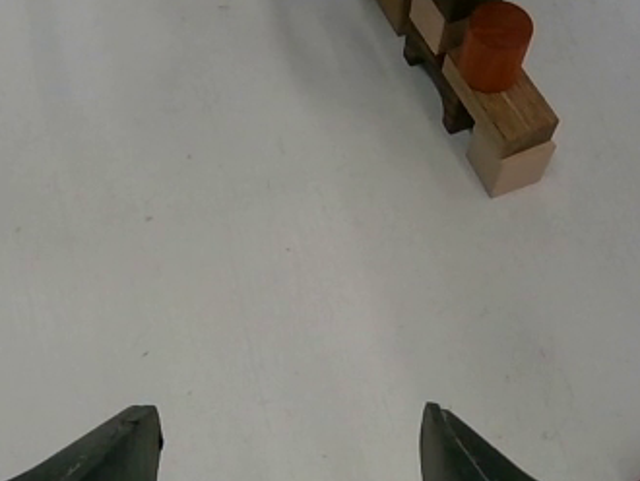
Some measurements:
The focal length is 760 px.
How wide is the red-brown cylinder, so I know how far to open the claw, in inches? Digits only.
1.1

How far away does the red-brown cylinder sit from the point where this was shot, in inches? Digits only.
13.3

